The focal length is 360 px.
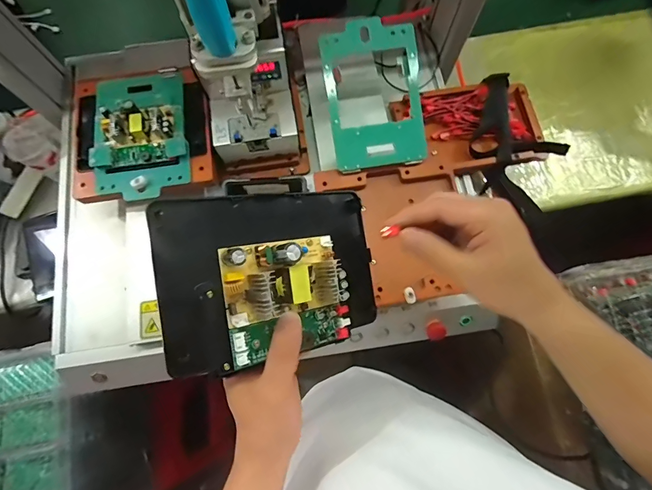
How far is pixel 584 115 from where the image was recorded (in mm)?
785

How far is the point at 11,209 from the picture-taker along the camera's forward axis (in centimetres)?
67.9

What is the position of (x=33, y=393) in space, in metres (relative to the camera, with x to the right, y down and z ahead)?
(-0.513, 0.259, 0.638)

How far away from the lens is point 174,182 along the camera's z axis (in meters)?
0.51

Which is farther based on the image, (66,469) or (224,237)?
(66,469)

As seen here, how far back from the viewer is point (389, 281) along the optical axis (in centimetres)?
48.7

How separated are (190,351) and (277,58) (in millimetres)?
393

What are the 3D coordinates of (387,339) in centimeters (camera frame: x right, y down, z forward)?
(9.2, 14.1, 54.2)

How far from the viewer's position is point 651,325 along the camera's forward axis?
50.6 centimetres

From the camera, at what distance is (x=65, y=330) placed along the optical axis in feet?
1.71

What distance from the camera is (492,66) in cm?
82.1

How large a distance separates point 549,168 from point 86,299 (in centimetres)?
87.6

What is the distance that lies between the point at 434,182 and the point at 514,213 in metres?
0.24

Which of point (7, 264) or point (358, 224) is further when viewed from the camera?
point (7, 264)

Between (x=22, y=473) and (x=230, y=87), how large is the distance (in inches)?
28.03

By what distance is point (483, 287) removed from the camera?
28.4 centimetres

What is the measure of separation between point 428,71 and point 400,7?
0.551 feet

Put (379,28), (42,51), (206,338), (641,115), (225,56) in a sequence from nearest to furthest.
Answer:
(206,338) < (225,56) < (379,28) < (42,51) < (641,115)

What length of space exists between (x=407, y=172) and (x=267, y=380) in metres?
0.36

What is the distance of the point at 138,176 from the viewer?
50.6cm

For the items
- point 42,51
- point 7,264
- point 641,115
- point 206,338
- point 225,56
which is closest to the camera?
point 206,338

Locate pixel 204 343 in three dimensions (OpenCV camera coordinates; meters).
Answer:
(-0.088, 0.071, 0.262)

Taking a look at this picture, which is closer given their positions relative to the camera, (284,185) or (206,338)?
(206,338)
